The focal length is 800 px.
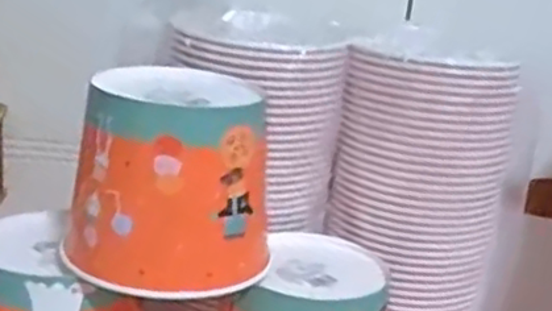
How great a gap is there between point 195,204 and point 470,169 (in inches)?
11.86

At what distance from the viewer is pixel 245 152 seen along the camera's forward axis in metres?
0.573

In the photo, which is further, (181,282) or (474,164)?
(474,164)

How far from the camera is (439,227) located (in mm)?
752

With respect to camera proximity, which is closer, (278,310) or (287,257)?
(278,310)

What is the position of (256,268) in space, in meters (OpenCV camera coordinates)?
(-0.015, 0.086, 0.614)

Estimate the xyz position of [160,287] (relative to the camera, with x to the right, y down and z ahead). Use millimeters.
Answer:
(-81, 93, 562)

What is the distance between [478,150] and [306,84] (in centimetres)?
17.2

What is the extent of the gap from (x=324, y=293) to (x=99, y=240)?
17.7 cm

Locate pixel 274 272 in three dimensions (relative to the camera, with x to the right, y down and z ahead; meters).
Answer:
(-0.001, 0.094, 0.647)

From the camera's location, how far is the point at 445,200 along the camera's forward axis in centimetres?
74.5

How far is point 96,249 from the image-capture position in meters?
0.572

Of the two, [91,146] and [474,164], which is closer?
[91,146]

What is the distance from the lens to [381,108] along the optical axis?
2.335 ft

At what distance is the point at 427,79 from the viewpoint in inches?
27.61

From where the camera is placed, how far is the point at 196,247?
56.2 cm

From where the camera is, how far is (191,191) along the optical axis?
1.823 ft

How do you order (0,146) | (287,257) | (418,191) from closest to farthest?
(287,257) < (418,191) < (0,146)

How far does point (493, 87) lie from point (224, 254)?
0.980 feet

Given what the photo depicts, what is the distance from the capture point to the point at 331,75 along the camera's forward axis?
2.374 ft

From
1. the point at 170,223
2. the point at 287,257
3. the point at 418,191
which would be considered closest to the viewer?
the point at 170,223

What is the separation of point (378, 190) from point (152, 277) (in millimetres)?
250

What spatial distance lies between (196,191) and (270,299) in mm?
106
